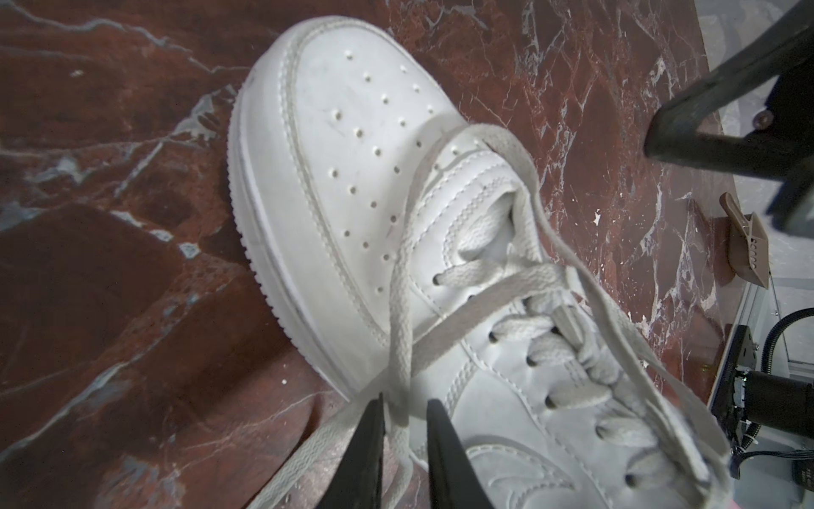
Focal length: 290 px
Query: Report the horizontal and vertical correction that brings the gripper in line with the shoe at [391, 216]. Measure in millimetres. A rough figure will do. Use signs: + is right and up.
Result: [-3, 58]
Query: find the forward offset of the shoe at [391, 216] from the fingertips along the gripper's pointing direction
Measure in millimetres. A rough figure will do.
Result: 21
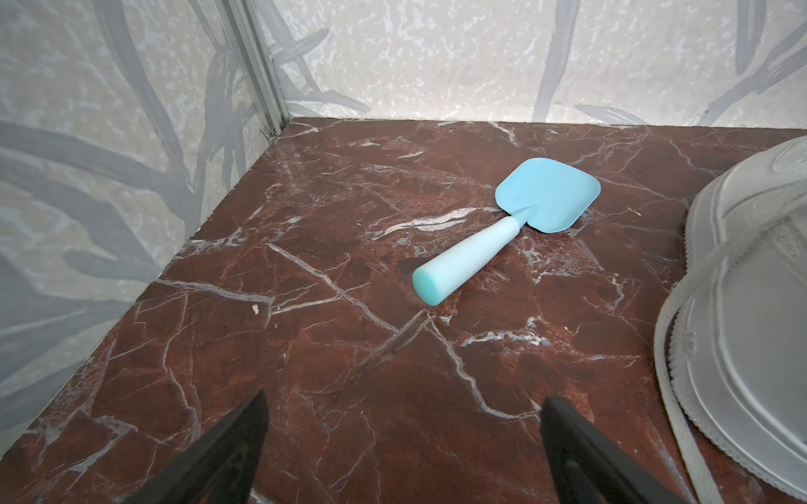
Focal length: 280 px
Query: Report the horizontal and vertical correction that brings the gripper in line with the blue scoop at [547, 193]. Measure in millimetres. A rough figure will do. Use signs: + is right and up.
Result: [133, 18]
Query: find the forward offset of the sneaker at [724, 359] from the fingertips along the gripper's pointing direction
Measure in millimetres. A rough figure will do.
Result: 36
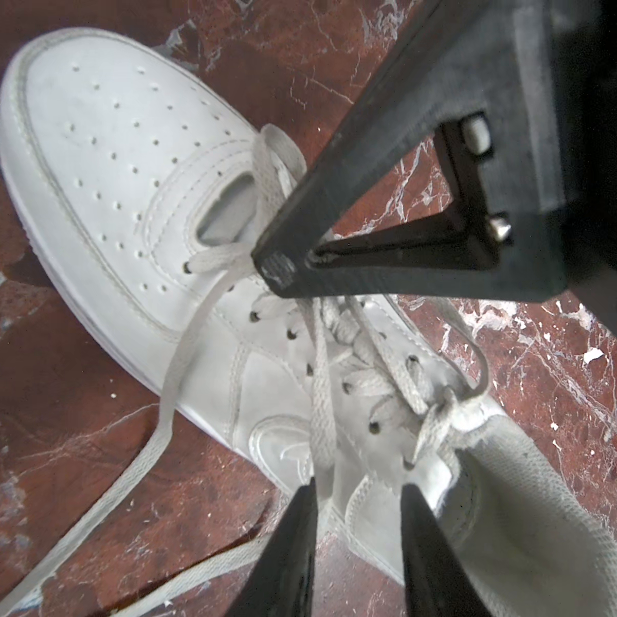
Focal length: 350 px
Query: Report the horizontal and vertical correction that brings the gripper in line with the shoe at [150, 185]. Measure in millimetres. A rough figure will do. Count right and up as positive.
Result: [-66, 70]
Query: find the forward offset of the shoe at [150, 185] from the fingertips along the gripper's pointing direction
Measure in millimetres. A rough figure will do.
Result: 56
